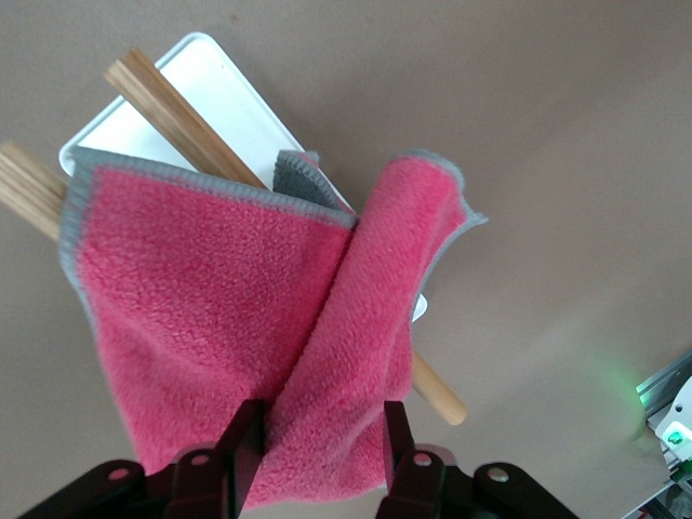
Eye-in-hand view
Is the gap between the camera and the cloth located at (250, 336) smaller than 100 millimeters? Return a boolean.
false
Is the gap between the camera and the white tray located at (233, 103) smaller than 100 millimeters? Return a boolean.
false
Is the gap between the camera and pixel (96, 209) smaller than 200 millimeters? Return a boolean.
true
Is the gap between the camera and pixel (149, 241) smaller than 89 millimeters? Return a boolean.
false
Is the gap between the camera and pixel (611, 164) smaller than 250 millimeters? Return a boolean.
false
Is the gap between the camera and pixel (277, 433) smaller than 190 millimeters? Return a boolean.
true
